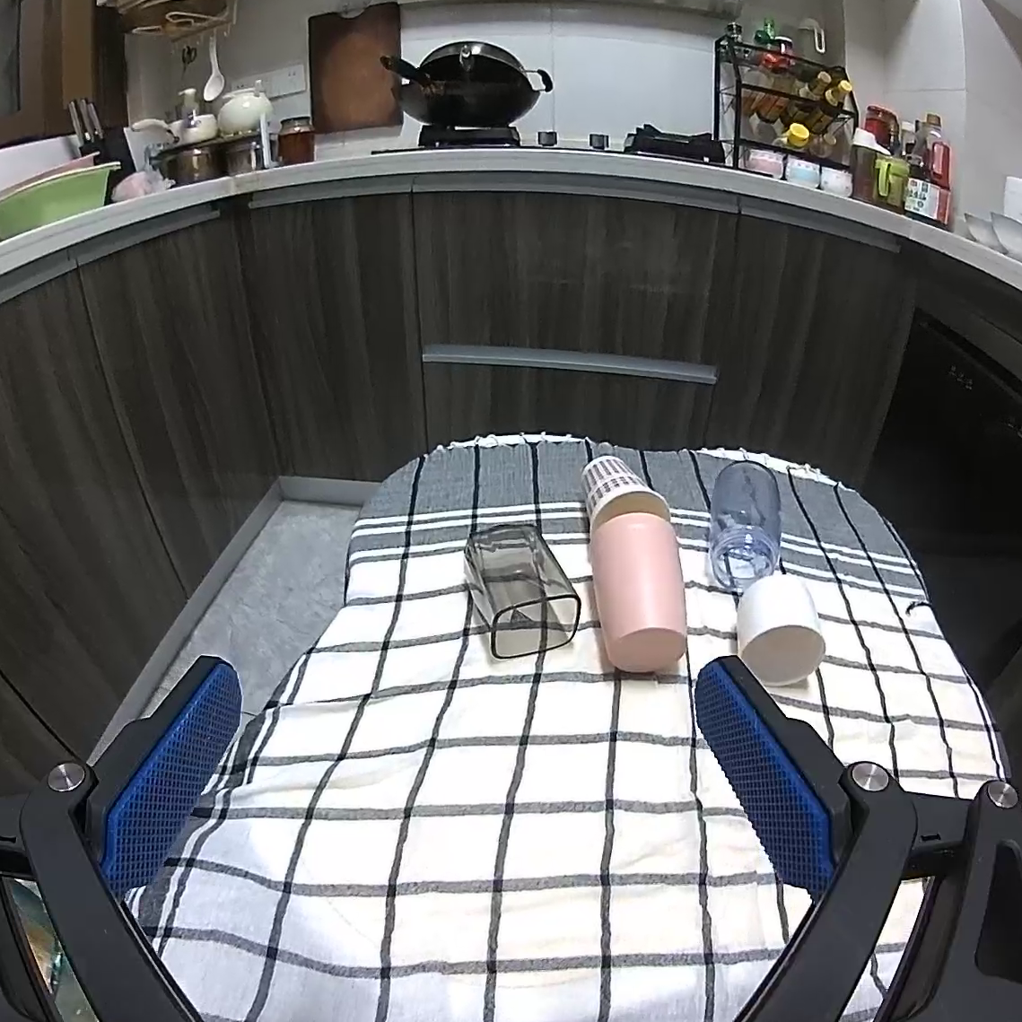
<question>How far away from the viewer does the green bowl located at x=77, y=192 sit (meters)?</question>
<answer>Somewhere near 0.770 m.</answer>
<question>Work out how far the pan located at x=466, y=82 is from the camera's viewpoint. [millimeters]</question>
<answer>The depth is 872 mm.</answer>
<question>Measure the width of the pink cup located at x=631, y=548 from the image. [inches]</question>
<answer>About 2.6 in across.</answer>
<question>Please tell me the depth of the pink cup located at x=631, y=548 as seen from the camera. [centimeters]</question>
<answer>That's 40.0 cm.</answer>
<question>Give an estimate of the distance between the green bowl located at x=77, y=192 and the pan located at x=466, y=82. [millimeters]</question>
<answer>I get 819 mm.</answer>
